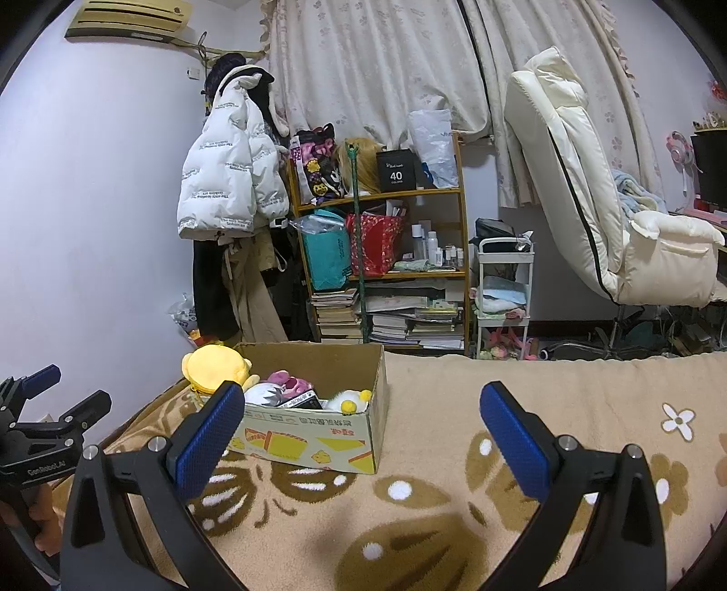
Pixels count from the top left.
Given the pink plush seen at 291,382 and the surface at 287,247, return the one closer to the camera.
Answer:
The pink plush seen at 291,382.
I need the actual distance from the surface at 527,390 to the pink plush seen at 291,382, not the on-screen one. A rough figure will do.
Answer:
38 centimetres.
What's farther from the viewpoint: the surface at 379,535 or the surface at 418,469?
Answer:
The surface at 418,469.
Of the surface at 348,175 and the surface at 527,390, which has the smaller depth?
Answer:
The surface at 527,390.
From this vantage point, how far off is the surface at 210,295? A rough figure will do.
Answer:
106 centimetres.
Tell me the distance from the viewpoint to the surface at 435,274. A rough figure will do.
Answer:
107 centimetres.
